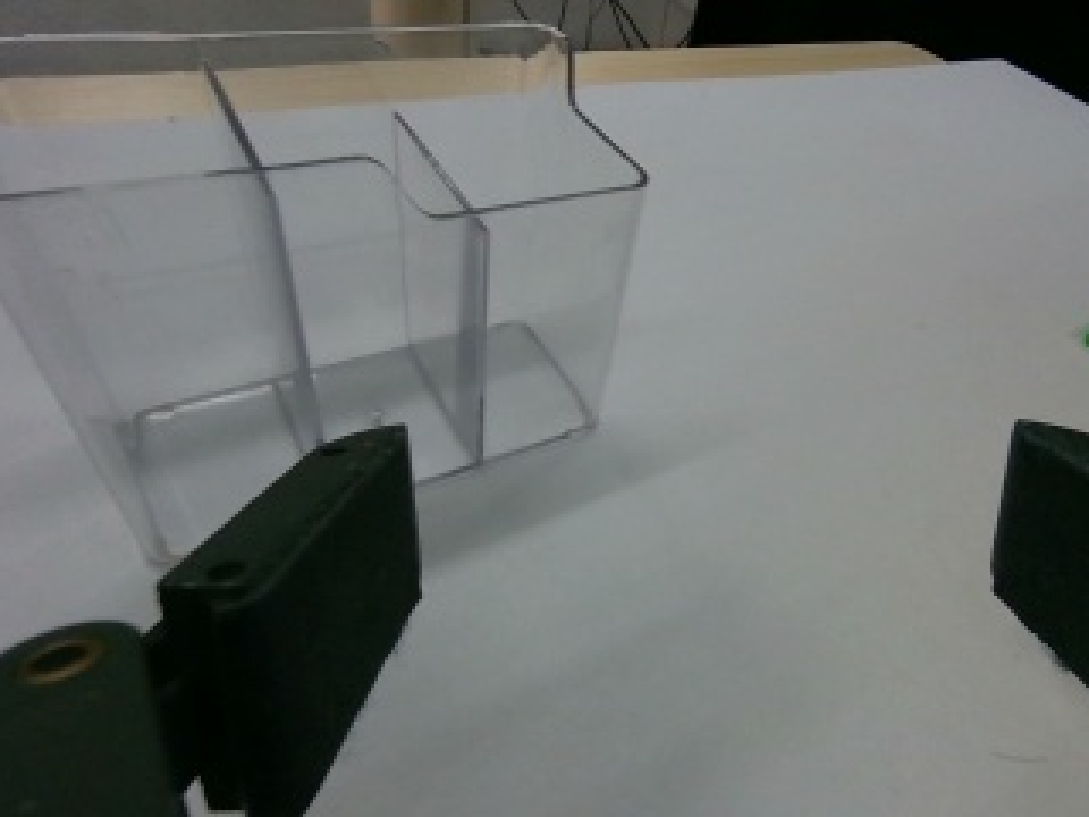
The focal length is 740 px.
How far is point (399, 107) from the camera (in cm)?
19.3
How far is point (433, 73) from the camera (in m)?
0.192
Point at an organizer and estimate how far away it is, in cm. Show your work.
Pixel: (297, 222)
Edge pixels: (4, 301), (620, 285)
Size in pixels = √((620 - 4)² + (301 - 285)²) = 616 px
True size ≈ 12.4 cm
Depth = focal length × true size / size in pixels = 740 × 12.4 / 616 = 14.9 cm
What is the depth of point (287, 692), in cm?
6.5
